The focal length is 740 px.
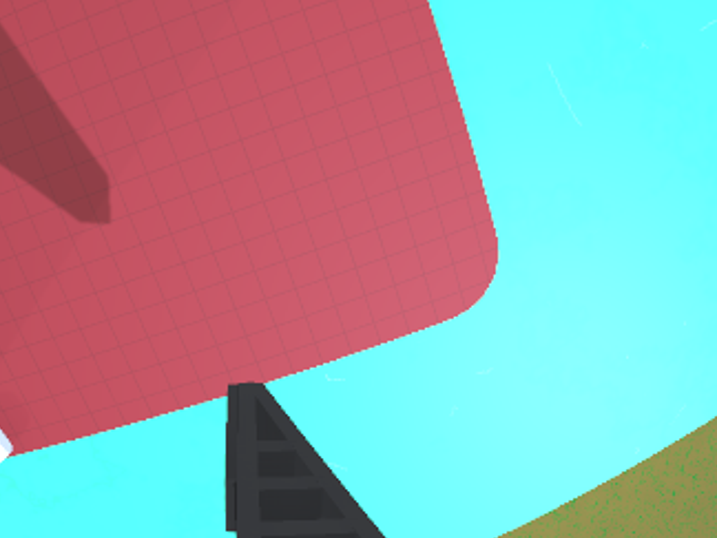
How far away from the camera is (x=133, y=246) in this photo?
177 millimetres

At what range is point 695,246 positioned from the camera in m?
0.205

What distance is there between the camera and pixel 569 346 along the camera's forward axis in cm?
20.8

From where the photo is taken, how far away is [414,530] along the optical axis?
0.223 meters

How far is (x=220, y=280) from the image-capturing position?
0.183m

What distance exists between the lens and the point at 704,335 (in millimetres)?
216

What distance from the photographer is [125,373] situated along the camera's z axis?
188 mm

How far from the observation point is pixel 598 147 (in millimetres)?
190

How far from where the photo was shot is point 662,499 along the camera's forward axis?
1.475 meters
